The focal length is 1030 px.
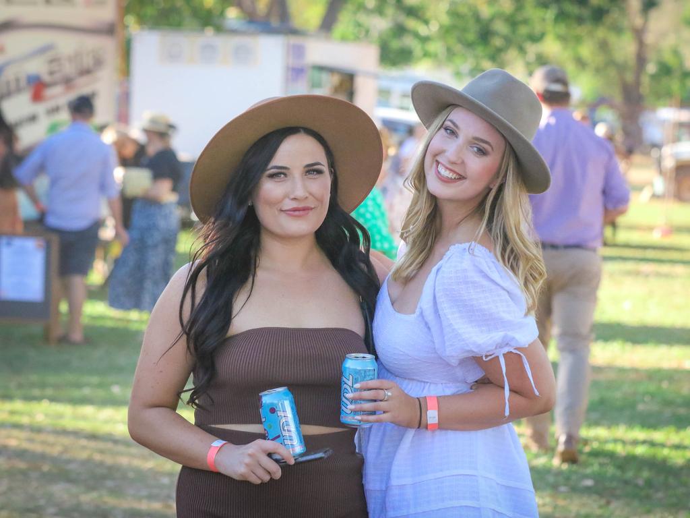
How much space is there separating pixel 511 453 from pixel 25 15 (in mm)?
10342

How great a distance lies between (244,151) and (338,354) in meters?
0.69

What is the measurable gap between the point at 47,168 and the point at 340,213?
7.03 m

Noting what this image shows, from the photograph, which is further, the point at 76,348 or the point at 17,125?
the point at 17,125

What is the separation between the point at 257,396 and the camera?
9.68 feet

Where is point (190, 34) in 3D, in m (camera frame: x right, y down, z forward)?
(-2.77, -4.02, 18.52)

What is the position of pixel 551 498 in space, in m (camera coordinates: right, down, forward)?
(1.15, 1.34, 5.77)

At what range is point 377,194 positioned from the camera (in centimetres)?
526

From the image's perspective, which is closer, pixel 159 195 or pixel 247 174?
pixel 247 174

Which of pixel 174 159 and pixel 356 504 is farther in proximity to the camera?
pixel 174 159

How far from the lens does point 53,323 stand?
32.5 feet

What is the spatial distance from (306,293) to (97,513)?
9.36 ft

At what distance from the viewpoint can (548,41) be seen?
4100 cm

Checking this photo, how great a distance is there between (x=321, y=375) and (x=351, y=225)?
0.64 m

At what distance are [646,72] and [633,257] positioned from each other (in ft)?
136

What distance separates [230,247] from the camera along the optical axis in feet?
10.2

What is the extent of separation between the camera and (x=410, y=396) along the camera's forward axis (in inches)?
114

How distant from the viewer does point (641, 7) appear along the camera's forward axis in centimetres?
2433

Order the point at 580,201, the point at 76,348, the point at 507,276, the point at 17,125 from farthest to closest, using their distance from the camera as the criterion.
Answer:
1. the point at 17,125
2. the point at 76,348
3. the point at 580,201
4. the point at 507,276

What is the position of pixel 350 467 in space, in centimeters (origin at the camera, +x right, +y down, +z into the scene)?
(1, 61, 305)

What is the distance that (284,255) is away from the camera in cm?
320

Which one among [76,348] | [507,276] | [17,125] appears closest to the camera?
[507,276]

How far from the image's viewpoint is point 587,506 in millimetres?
5684
